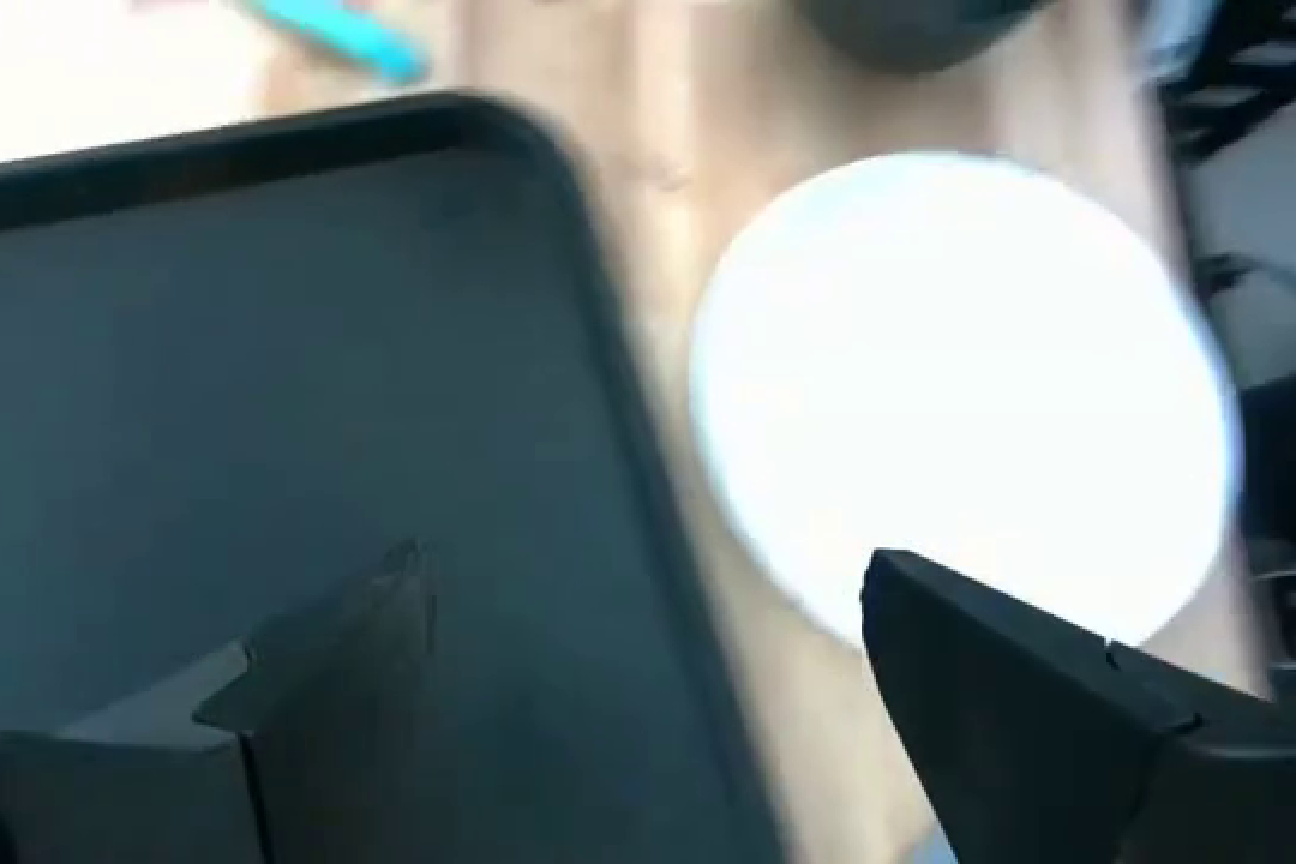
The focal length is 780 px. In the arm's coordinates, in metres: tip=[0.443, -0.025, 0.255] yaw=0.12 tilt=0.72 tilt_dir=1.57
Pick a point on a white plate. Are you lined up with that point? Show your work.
White plate: pixel (966, 404)
Spot straight below the gripper: (545, 688)
Offset right in the image ~ 0.234 m
Offset up in the image ~ 0.150 m
Image right, in the arm's axes = (cos(yaw), sin(yaw)) = (cos(0.12), sin(0.12)) = (0.993, 0.120)
Image up, in the arm's axes = (-sin(yaw), cos(yaw)) = (-0.120, 0.993)
Move = offset right * image right + offset up * image up = 0.234 * (0.993, 0.120) + 0.150 * (-0.120, 0.993) = (0.214, 0.177) m
Goal = tip + move = (0.443, -0.025) + (0.214, 0.177) = (0.657, 0.152) m
Distance to move = sqrt(0.214**2 + 0.177**2) = 0.278 m
Lined up (within 0.02 m)? 0.278 >= 0.02, so no
